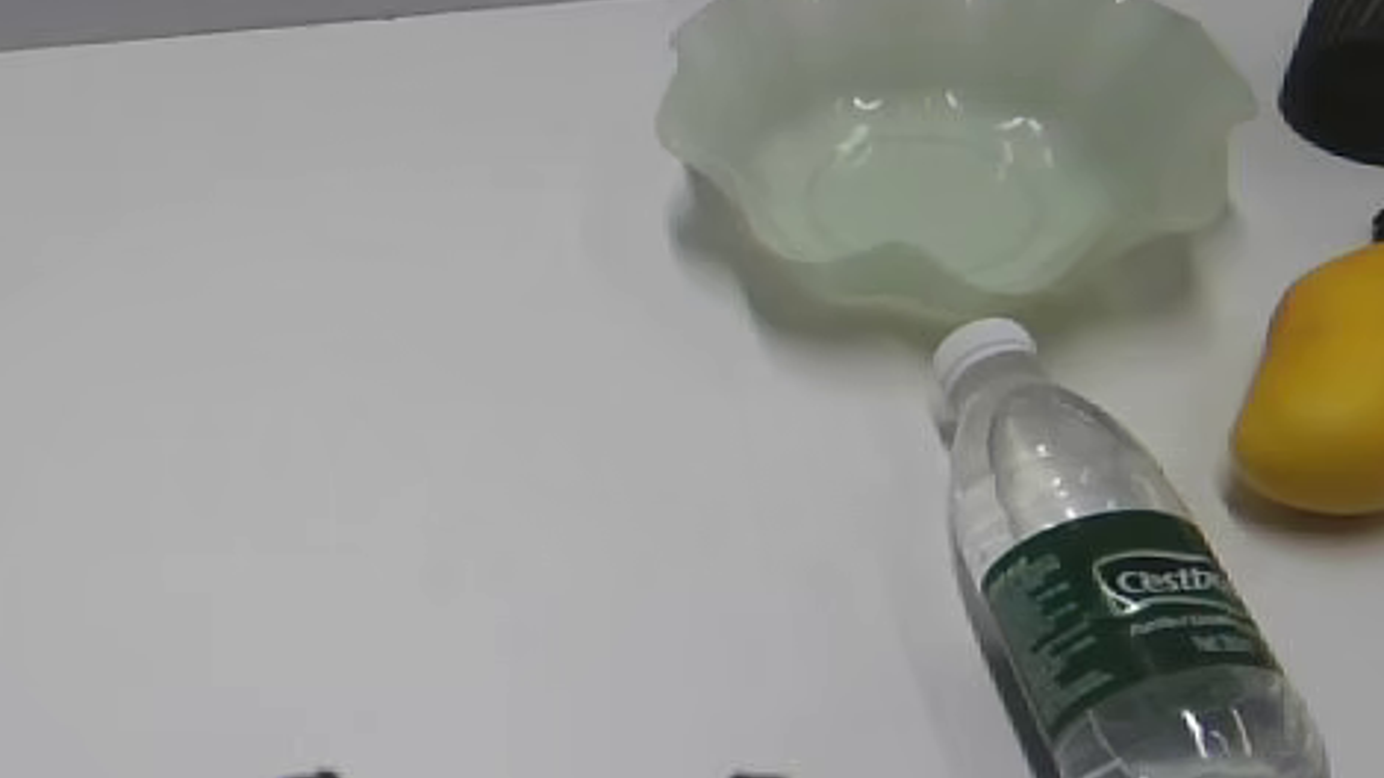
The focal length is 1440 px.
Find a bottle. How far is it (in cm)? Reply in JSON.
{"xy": [1179, 729], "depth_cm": 34.0}
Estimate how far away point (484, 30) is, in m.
0.69
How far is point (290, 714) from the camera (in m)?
0.42
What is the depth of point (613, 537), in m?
0.47
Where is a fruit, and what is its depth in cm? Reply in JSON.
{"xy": [1335, 434], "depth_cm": 42.2}
